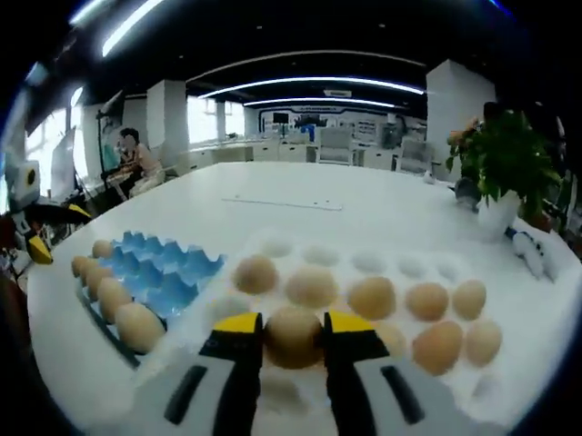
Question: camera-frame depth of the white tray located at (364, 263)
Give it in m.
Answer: Its depth is about 0.189 m.

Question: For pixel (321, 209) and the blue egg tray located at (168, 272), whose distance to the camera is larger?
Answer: Farther: pixel (321, 209)

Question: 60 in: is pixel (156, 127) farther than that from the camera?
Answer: Yes.

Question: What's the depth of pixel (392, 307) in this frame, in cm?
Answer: Looks like 12.7 cm.

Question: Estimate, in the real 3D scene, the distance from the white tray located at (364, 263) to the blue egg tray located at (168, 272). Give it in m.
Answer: Roughly 0.205 m.

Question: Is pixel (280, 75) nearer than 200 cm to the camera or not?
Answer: No.

